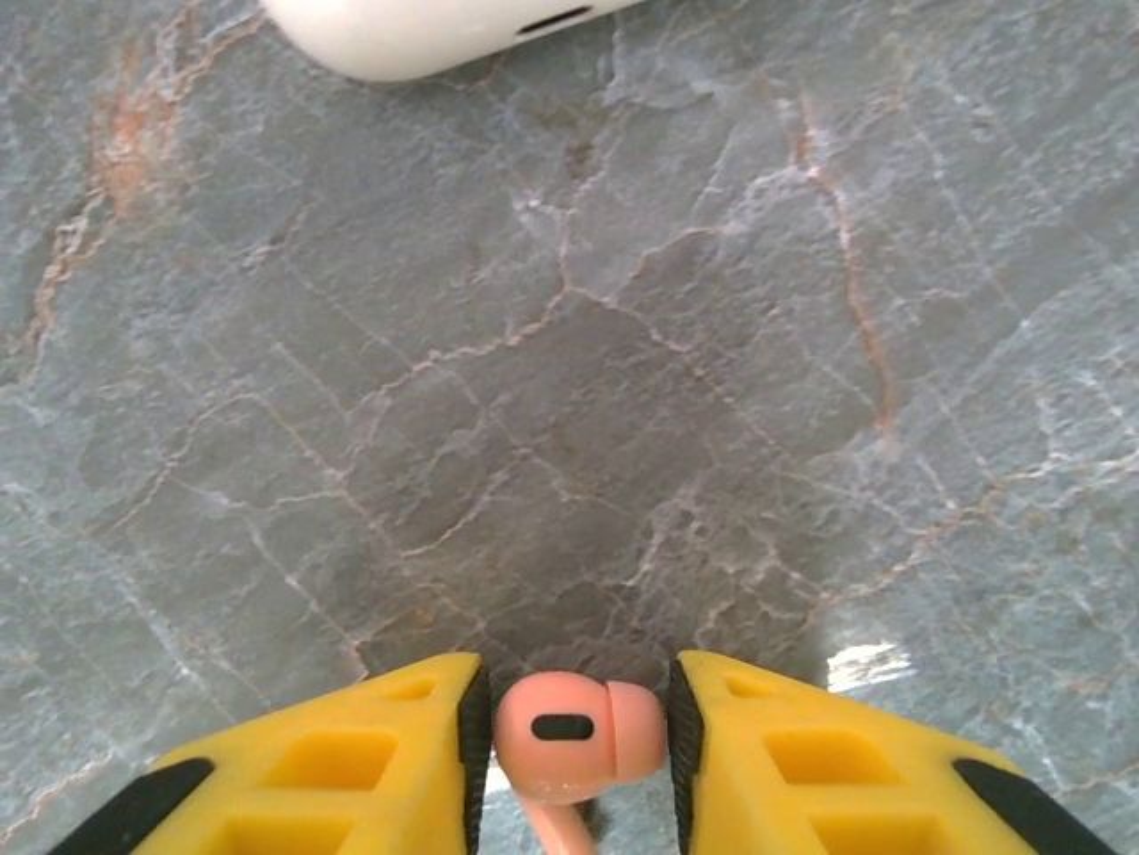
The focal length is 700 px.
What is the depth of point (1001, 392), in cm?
8.5
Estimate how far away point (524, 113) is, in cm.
8.5
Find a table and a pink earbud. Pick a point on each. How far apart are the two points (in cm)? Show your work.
Table: pixel (588, 357), depth ≈ 8.8 cm
Pink earbud: pixel (579, 731), depth ≈ 8.4 cm
Difference in the image plane ≈ 4.6 cm
Depth difference = 8.8 - 8.4 = 0.4 cm
Straight-line distance = √(difference in the image plane² + depth difference²) = √(4.6² + 0.4²) = 4.6 cm
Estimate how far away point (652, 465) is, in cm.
9.0
